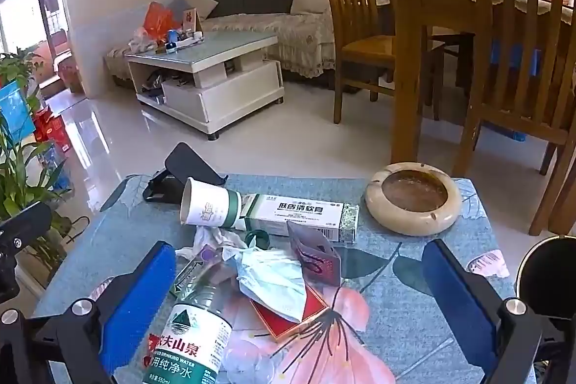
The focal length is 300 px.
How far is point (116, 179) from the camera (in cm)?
139.7
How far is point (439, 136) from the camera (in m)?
1.399
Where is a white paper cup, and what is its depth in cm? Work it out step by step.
Pixel: (208, 205)
Endpoints: (206, 226), (215, 185)
Size in pixels = √((215 − 206)² + (226 − 185)²) = 42 px
Actual size ≈ 5.3 cm
Depth = focal length × actual size / size in pixels = 300 × 5.3 / 42 = 37.9 cm
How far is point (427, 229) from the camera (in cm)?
34.4
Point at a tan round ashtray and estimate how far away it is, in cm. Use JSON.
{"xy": [412, 199], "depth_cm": 40.5}
